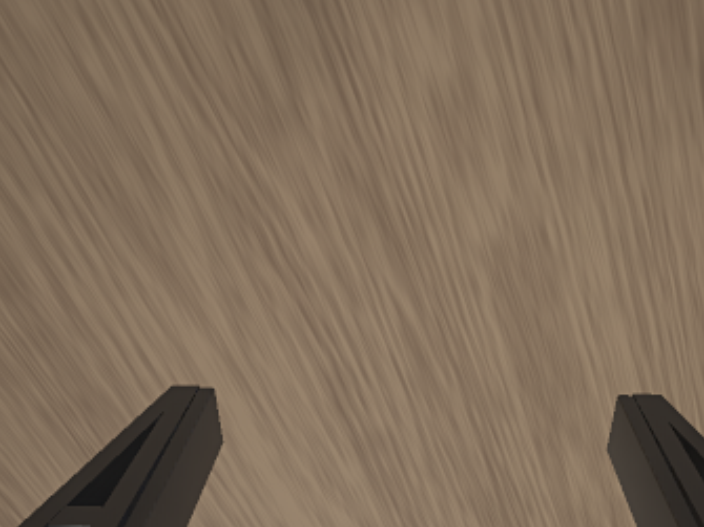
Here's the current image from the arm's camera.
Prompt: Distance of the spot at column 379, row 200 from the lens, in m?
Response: 0.109 m

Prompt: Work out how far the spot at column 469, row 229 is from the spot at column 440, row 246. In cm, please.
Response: 0.6 cm

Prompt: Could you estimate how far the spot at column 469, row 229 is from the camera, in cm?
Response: 10.9 cm

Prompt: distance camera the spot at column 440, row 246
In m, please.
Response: 0.111 m

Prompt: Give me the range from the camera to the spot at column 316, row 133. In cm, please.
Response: 10.6 cm

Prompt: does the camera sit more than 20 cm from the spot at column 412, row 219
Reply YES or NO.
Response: NO

